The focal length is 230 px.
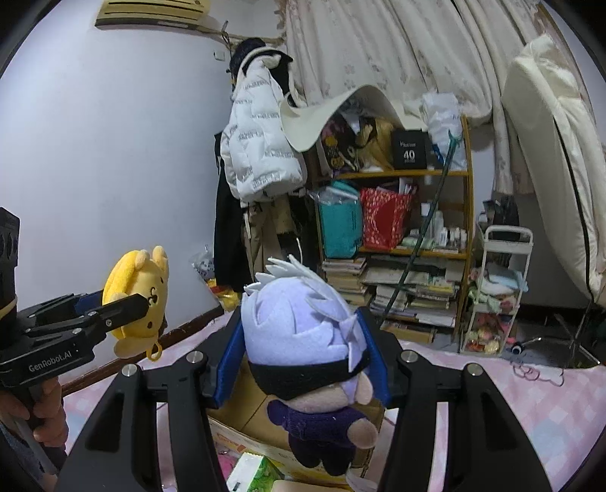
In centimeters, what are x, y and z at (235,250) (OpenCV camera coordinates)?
(-31.6, -0.5, 109.3)

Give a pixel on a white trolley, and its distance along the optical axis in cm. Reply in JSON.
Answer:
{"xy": [496, 295], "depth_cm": 60.5}

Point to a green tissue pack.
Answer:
(254, 473)

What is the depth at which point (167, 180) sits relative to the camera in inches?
40.89

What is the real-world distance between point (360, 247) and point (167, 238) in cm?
95.9

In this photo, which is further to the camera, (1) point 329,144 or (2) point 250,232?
(2) point 250,232

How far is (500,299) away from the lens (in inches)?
23.33

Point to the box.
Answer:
[242,413]

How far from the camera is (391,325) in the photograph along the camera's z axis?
1042 millimetres

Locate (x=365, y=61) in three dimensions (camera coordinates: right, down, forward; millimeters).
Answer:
(350, -1046, 936)

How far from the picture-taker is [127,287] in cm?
14.8

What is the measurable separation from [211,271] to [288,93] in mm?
1001

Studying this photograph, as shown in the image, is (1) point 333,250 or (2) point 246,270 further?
(2) point 246,270

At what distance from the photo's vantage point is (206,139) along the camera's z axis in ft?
3.850

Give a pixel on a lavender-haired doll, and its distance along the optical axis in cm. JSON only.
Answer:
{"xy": [303, 329], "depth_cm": 9.0}

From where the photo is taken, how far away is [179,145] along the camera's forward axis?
105.5cm

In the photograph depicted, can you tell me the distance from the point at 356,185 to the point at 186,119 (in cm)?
100.8

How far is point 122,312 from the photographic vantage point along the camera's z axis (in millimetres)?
125

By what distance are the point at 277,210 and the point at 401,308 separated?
758 mm

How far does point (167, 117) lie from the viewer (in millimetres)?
967
